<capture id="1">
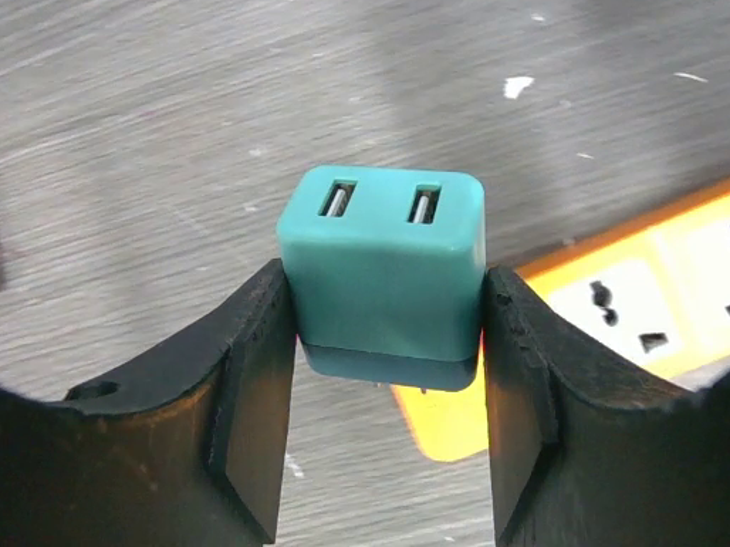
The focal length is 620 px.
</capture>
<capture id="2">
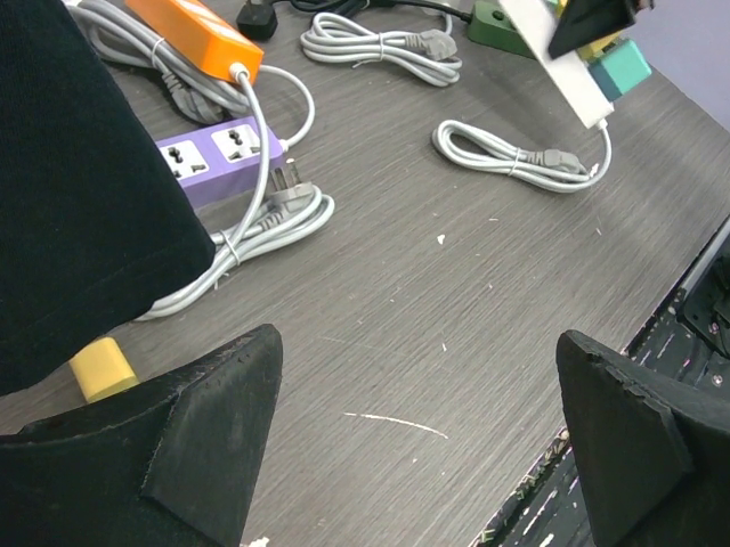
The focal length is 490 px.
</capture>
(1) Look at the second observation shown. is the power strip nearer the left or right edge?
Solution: Left.
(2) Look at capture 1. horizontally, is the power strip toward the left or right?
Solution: Right.
